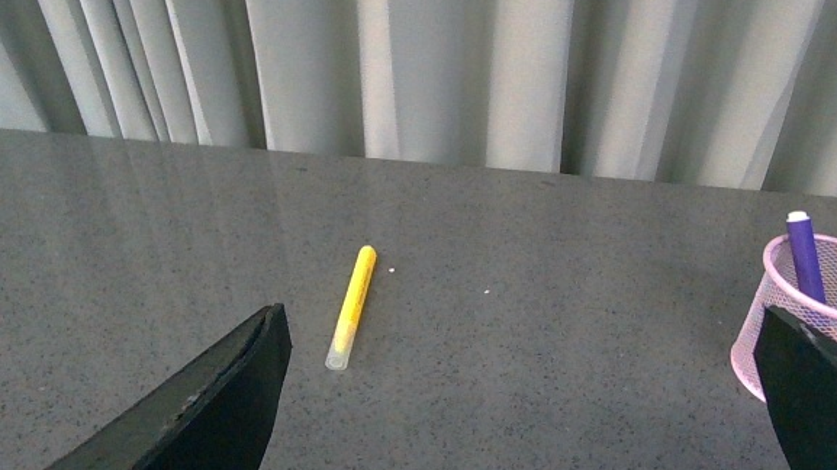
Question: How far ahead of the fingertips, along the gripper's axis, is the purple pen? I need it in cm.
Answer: 25.5 cm

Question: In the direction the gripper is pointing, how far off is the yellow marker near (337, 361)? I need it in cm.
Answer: 22.5 cm

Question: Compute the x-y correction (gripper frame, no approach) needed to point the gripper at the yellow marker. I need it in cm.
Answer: 9.9 cm left, 23.3 cm down

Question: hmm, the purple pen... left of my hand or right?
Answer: Right

